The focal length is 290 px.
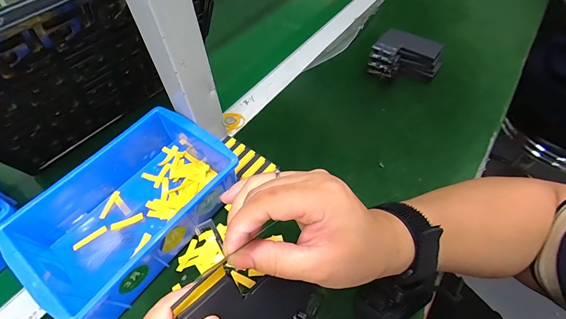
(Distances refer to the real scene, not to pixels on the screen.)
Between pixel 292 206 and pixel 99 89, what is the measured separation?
31.2cm

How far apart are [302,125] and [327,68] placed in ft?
0.441

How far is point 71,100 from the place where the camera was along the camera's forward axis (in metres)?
0.327

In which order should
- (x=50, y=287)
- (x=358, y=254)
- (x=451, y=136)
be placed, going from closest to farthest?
(x=358, y=254), (x=50, y=287), (x=451, y=136)

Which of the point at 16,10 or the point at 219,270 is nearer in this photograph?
the point at 219,270

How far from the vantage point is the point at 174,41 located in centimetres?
25.6

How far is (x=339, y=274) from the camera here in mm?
171

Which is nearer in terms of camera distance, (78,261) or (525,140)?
(78,261)

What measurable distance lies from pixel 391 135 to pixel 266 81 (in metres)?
0.209

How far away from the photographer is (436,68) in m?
0.428

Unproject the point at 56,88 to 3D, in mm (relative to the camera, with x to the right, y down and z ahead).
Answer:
(-231, -73, 294)

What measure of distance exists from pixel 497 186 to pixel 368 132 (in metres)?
0.162

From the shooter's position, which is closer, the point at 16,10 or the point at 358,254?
the point at 358,254

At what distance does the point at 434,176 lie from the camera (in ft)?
1.164

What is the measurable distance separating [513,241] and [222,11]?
5.360 feet

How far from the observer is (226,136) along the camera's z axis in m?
0.382

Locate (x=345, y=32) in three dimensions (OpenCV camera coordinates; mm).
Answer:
(116, -237, 539)

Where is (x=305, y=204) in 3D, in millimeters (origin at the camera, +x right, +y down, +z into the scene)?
(13, 25, 163)

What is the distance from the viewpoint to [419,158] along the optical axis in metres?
0.370

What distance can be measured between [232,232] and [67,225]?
263 millimetres

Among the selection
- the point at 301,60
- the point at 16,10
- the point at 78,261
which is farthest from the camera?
the point at 301,60

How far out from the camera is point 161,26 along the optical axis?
0.790 feet

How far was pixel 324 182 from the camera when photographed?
0.172m
